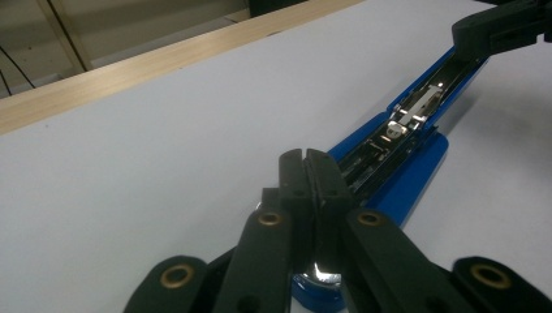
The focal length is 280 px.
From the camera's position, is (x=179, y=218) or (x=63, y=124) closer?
(x=179, y=218)

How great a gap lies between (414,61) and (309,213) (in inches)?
9.73

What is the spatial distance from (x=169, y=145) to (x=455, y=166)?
0.593ft

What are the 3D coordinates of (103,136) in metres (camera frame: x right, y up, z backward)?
(-0.118, 0.014, -0.191)

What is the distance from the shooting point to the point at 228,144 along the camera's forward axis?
186 millimetres

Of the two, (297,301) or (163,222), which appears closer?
(297,301)

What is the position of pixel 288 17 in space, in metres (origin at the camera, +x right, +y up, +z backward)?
(0.017, 0.200, -0.406)

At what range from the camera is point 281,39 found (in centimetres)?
30.1

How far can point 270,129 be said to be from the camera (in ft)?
0.647

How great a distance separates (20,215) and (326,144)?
0.176m

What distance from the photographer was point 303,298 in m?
0.113

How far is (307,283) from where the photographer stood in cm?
10.6

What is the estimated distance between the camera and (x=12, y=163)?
0.173 m

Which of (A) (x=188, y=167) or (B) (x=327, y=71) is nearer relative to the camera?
(A) (x=188, y=167)

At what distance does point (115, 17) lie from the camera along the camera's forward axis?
1.166m

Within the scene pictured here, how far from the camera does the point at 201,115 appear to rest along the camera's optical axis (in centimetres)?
20.8

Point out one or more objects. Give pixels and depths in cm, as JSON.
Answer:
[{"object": "exposed staple channel", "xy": [418, 107], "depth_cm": 16.1}]

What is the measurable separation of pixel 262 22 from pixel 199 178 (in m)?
0.303
